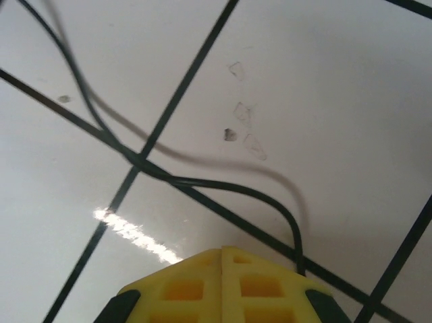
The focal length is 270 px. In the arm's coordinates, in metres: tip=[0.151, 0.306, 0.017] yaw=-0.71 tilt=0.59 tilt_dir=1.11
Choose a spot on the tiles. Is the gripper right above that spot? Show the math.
Tiles: pixel (324, 88)
Where the gripper would land: (224, 257)
Gap right in the image ≈ 0.039 m
Gap up in the image ≈ 0.062 m
Image right, in the arm's axes = (cos(yaw), sin(yaw)) = (cos(-0.71), sin(-0.71)) = (0.758, -0.652)
Image up, in the arm's axes = (-sin(yaw), cos(yaw)) = (0.652, 0.758)
Move = gap right × image right + gap up × image up = 0.039 × (0.758, -0.652) + 0.062 × (0.652, 0.758) = (0.070, 0.022) m
Goal = tip + move = (0.151, 0.306) + (0.070, 0.022) = (0.221, 0.328) m
Distance to move = √(0.070² + 0.022²) = 0.073 m
Lined up (within 0.02 m)? 0.073 ≥ 0.02, so no
